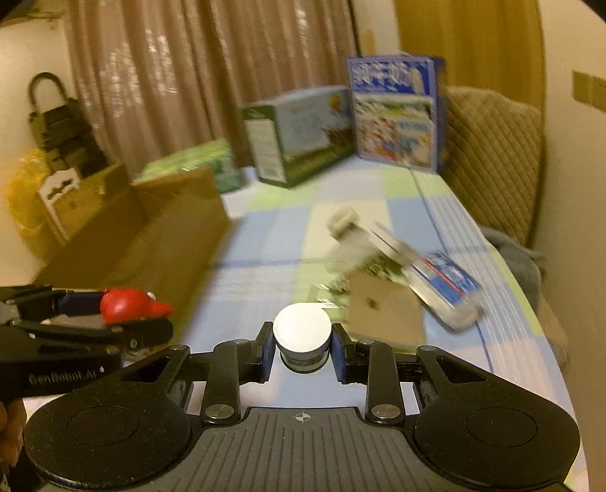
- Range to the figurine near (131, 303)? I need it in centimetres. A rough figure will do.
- 16 centimetres
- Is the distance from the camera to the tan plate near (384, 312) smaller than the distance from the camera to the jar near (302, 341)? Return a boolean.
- False
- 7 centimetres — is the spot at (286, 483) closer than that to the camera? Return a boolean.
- True
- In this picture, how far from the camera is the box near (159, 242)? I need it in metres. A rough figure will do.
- 0.33 metres
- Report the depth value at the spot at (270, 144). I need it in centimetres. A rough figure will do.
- 58 centimetres
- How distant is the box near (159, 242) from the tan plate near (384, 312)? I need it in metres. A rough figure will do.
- 0.28 metres
